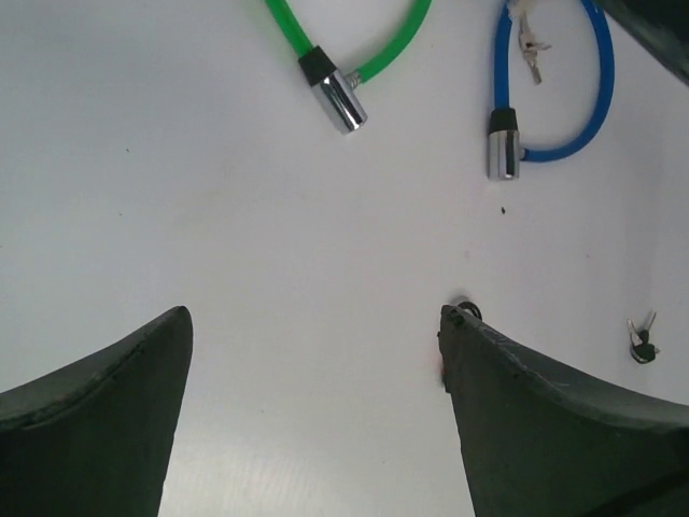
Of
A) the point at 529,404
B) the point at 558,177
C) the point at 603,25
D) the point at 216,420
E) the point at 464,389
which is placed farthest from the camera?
the point at 603,25

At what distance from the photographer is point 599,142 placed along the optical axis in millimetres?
516

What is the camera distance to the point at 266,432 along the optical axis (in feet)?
0.977

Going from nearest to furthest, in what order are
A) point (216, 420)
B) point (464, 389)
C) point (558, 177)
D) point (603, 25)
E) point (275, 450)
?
point (464, 389)
point (216, 420)
point (275, 450)
point (558, 177)
point (603, 25)

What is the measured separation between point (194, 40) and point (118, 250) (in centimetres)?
13.2

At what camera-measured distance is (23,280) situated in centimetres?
22.3

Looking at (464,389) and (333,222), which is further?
(333,222)

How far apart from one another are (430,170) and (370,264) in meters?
0.096

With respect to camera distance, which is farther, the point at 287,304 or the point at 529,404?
the point at 287,304

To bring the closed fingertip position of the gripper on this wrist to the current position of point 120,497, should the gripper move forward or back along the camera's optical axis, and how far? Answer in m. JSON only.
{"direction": "back", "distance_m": 0.057}

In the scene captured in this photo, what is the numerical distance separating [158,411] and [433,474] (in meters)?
0.322

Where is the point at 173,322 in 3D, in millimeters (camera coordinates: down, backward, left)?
(18, -126, 48)

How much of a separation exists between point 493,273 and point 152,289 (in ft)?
0.955

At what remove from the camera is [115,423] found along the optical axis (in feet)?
0.295

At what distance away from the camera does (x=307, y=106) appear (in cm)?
31.4

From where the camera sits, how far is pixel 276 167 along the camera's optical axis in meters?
0.301

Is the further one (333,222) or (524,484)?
(333,222)

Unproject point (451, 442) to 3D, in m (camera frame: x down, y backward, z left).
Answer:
(0.154, -0.392, -0.089)

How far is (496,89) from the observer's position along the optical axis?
40.8 centimetres

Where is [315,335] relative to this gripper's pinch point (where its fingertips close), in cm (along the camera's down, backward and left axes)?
(3.5, -16.9, 1.1)

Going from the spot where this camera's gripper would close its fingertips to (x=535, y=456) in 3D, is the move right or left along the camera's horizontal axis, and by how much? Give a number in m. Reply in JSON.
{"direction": "right", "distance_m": 0.043}

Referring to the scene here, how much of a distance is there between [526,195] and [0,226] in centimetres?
41.4

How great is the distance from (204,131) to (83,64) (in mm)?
71

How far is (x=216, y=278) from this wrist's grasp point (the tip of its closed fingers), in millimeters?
147

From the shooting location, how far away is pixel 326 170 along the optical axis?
323mm

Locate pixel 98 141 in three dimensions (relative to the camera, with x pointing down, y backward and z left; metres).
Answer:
(-0.063, -0.243, 0.133)

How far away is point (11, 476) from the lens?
6.0cm
